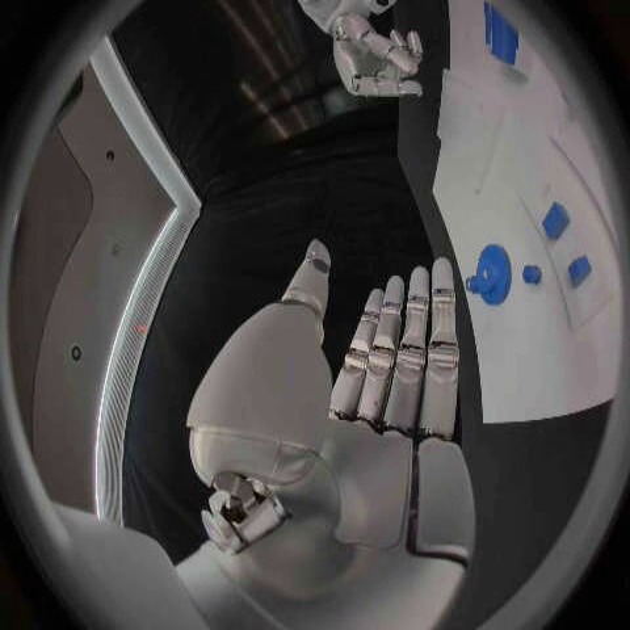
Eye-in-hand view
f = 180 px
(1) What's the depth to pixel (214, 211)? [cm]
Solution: Close to 138.1 centimetres.
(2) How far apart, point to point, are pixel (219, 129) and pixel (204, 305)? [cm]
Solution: The distance is about 101.1 centimetres.
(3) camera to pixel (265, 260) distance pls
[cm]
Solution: Close to 96.2 centimetres.
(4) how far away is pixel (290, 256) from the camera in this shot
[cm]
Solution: Around 91.8 centimetres.
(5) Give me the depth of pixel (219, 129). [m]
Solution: Pixel (219, 129) sits about 0.898 metres away.
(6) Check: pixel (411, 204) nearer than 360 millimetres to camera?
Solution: No
